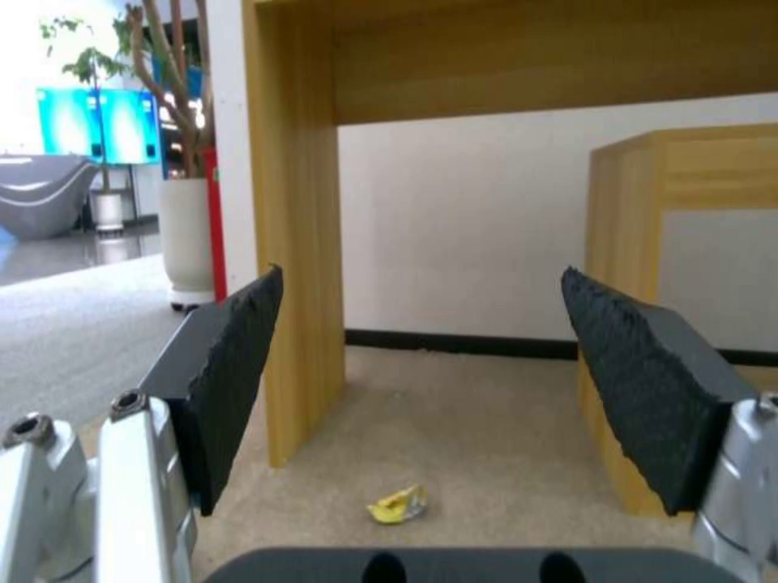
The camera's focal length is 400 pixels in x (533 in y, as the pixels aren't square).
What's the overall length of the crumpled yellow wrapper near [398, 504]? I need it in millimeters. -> 110 mm.
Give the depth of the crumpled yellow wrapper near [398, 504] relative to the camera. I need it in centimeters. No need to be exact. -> 74 cm.
